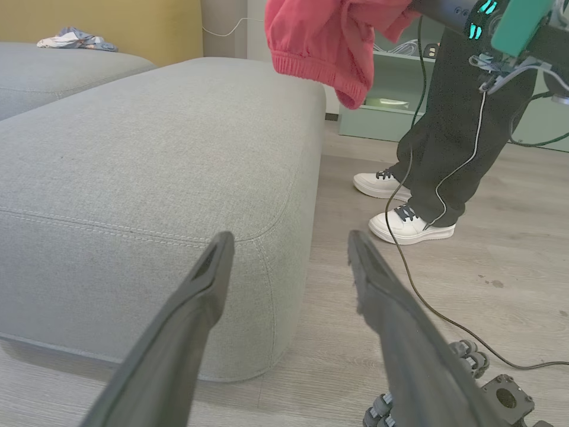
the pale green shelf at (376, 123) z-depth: 1.49 meters
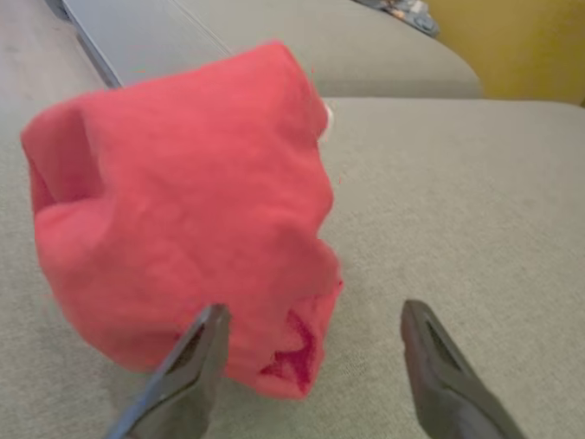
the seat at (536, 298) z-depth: 0.27 meters
